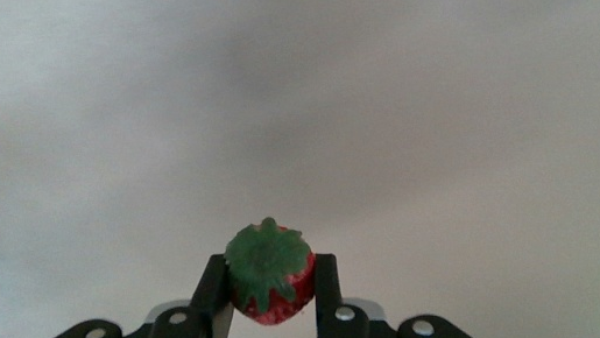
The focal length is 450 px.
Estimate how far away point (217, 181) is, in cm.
38.0
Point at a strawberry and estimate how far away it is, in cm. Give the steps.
Position in the image: (269, 259)
Edge pixels: (243, 230), (295, 313)
Size in the image = √((295 − 243)² + (313 − 230)²) = 98 px
Actual size ≈ 3.1 cm
Distance = focal length × actual size / size in the image = 450 × 3.1 / 98 = 14.2 cm
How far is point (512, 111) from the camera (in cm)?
30.6
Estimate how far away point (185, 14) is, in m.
0.301
